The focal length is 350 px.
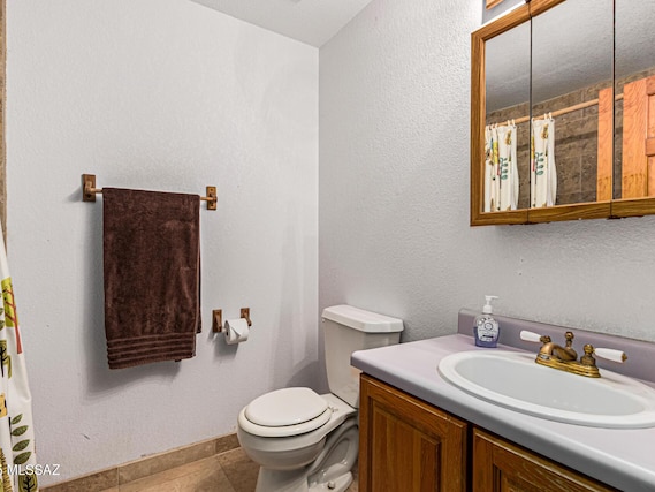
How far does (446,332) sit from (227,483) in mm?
1267

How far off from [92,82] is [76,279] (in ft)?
2.92

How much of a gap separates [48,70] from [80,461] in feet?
5.65

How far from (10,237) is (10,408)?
0.74 metres

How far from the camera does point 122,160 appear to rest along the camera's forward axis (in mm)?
1671

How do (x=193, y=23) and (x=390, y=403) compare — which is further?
(x=193, y=23)

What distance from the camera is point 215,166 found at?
1.90m

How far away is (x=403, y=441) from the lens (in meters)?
0.92

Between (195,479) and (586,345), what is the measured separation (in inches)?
69.2

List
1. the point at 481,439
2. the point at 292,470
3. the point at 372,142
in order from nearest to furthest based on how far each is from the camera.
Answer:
the point at 481,439
the point at 292,470
the point at 372,142

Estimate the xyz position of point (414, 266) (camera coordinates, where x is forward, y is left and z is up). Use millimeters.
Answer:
(1550, -386, -91)

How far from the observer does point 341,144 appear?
203cm

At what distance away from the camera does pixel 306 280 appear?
2.20 m

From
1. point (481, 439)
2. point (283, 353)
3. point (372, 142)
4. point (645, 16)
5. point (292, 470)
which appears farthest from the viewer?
point (283, 353)

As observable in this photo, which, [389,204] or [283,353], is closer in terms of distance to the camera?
[389,204]

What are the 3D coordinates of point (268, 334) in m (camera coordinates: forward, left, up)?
(2.07, 0.35, -0.52)

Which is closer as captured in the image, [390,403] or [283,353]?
[390,403]

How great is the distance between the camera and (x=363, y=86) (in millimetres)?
1858

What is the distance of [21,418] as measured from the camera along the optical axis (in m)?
1.10

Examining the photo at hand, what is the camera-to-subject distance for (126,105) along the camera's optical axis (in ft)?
5.49

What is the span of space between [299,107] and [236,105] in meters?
0.40

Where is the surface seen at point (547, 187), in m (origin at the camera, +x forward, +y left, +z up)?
(1.05, -0.66, 0.18)

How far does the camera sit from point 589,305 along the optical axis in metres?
1.01
